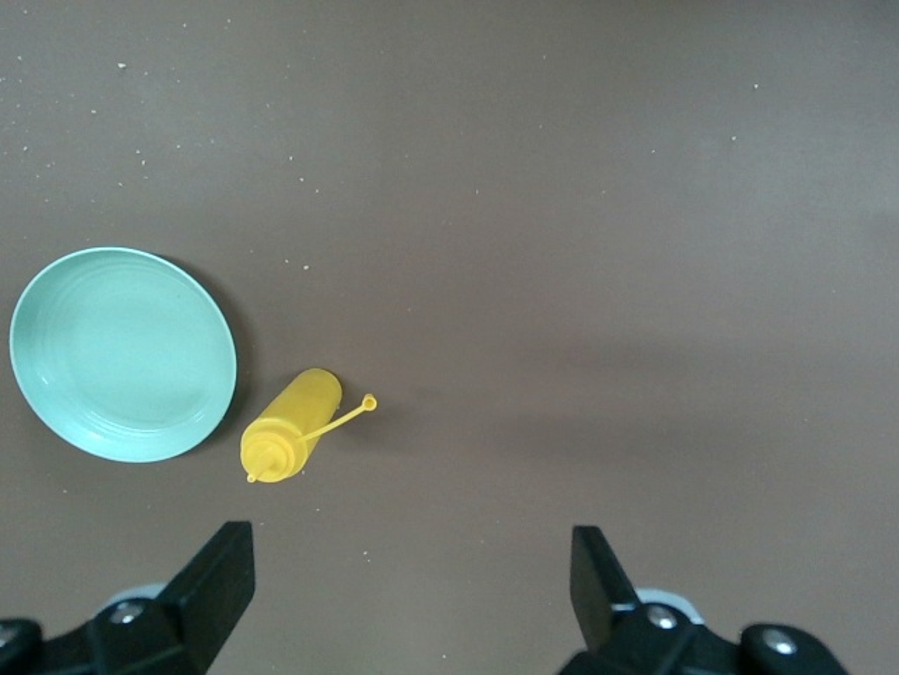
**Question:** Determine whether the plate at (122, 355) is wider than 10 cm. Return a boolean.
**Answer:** True

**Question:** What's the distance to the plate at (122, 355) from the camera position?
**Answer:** Somewhere near 502 mm.

